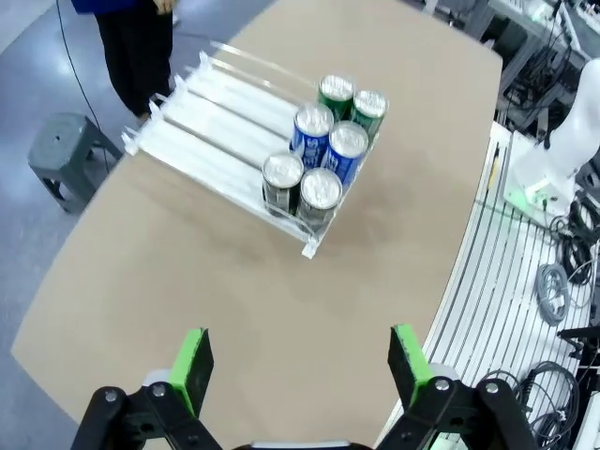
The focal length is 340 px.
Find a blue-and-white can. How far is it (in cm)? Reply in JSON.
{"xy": [349, 140], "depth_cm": 42.3}
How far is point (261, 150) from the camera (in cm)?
56.1
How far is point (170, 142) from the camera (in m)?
0.55
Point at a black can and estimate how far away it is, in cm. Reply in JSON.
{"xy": [282, 168], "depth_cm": 42.1}
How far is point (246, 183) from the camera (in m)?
0.54
